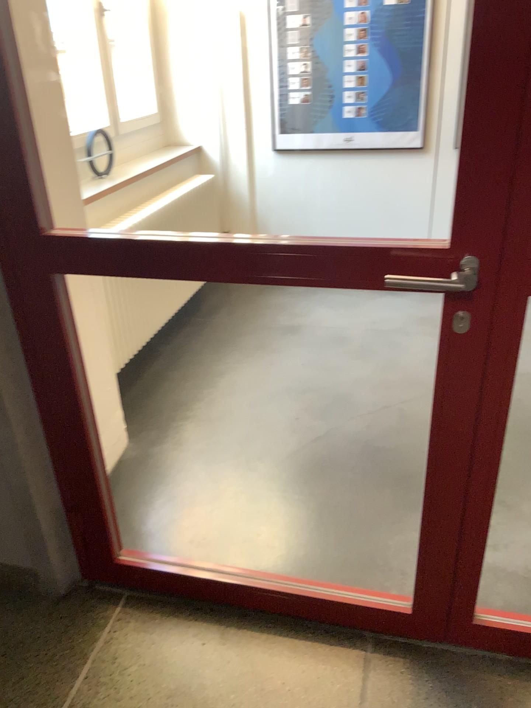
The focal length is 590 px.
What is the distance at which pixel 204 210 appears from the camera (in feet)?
12.0

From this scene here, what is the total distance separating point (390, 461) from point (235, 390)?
86 centimetres

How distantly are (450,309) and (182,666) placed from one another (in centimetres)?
116

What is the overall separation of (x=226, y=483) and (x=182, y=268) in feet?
3.85

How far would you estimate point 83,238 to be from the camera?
130 centimetres

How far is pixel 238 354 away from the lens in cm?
315

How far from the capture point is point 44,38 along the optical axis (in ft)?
5.96

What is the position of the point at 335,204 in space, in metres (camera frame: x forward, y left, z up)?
(3.83, -0.44, 0.95)

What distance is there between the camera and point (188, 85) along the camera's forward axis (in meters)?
3.69

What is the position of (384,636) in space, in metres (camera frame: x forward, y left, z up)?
(1.63, -0.32, -0.78)

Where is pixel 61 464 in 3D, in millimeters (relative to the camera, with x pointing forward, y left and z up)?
(1631, 567, -311)

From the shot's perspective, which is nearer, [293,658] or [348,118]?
[293,658]

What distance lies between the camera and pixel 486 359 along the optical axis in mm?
1191

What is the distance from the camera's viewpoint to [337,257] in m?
1.17

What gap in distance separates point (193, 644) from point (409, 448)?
1.16 meters

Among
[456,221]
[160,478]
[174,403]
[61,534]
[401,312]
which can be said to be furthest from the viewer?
[401,312]

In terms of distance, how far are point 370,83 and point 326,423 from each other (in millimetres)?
2024

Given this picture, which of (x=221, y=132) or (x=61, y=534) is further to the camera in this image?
(x=221, y=132)

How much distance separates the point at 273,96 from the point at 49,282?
105 inches

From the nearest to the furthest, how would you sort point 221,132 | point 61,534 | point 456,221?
point 456,221, point 61,534, point 221,132

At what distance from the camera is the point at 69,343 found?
1436 mm

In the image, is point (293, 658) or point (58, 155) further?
point (58, 155)

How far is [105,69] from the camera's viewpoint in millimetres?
3600
